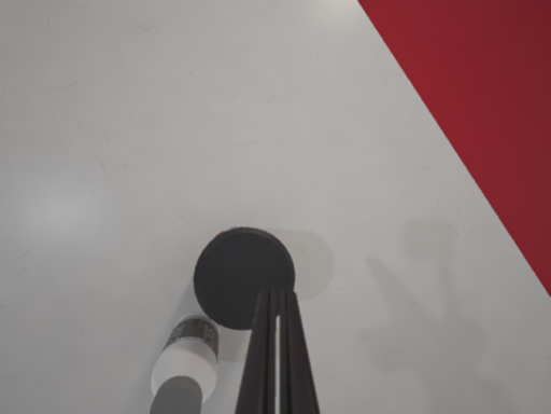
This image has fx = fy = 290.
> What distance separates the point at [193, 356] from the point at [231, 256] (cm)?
7.8 cm
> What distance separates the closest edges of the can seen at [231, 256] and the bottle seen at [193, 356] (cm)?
2.6 cm
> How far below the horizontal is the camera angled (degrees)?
79 degrees
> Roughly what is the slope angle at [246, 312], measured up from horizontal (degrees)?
0 degrees
